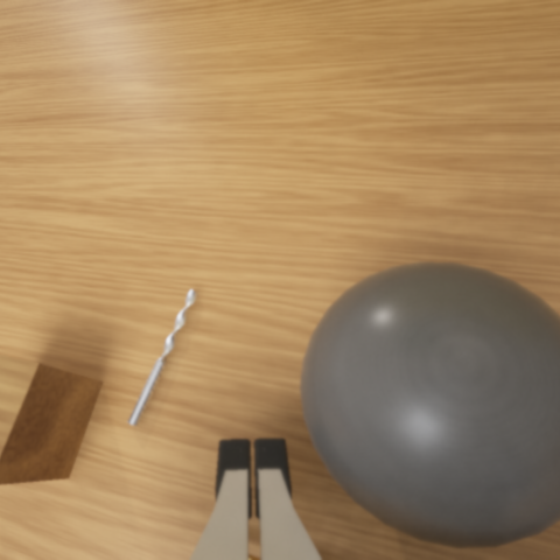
pointing at the cube at x=5, y=420: required horizontal and vertical move
[m]
0.08 m to the left, then 0.00 m up
How far ahead of the fingertips, along the approach axis, is point x=103, y=386, in m?
0.05 m
How far are the tips of the gripper jaws from the drill bit at x=160, y=363, in m?
0.06 m
Left or right: which way must the jaws travel to line up with the ball at x=454, y=405?
Right
Verify: TCP axis passes within 0.04 m of point x=103, y=386.
No
Does the end effector have to travel left to line up with point x=131, y=60?
Yes
Using the camera on my hand, how far up or down is the ball at x=454, y=405 from where I point, in m?
0.04 m up
